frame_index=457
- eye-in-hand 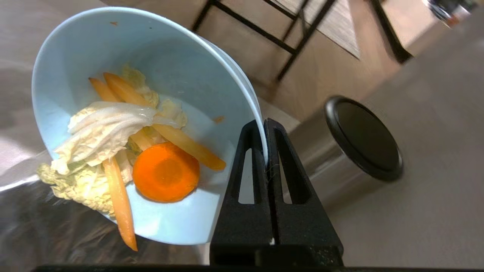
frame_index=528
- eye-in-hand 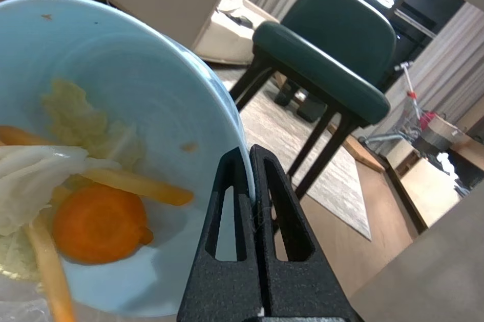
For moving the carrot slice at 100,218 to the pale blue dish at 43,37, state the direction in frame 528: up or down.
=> up
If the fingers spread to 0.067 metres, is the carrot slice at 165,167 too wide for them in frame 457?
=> no
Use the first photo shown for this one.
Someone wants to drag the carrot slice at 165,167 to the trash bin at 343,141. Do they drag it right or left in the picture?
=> right
